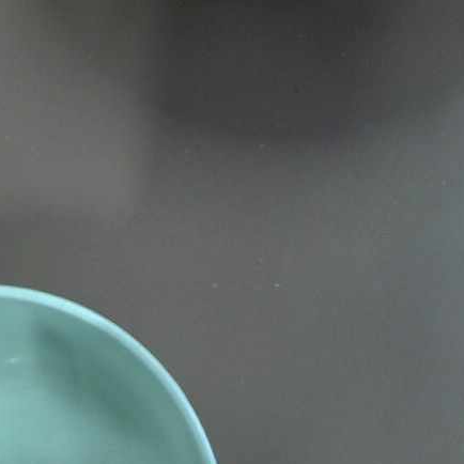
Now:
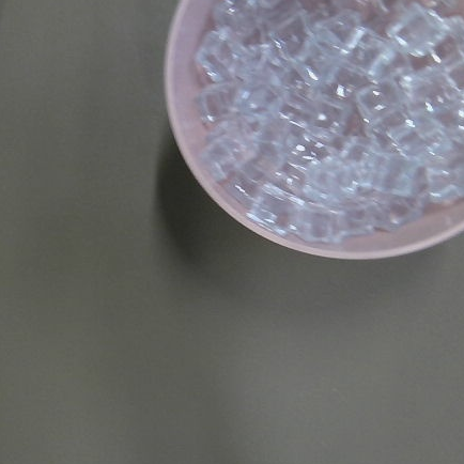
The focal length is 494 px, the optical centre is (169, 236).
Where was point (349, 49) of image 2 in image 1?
out of view
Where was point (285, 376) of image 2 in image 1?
[158, 228]
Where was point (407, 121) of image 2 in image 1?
out of view
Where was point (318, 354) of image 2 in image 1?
[223, 196]
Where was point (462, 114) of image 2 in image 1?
out of view
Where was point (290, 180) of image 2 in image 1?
out of view
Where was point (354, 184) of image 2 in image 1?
out of view
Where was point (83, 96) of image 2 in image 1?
out of view
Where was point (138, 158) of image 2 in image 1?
out of view
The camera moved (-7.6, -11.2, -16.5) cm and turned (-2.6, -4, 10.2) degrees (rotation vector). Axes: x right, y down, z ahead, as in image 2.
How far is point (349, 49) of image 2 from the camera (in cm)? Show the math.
Same point in image 1: out of view, so can't triangulate
Estimated depth: about 29.9 cm
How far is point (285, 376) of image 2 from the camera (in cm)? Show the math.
Same point in image 1: (158, 228)
Lens distortion: small
Without the rotation = (158, 228) rotated by (2.6, 4, -10.2) degrees = (189, 205)
Parallax in y = 205 - 376 = -171 px
Pixels from centre = 205 - 236 = -31 px
Depth = (focal length * move down - pixels from centre * move ahead) / parallax = (494 * (-11.2) - (-31) * (-16.5)) / (-171) = (-5532.8 - 511.5) / (-171) = -6044.3 / (-171) = 35.3 cm
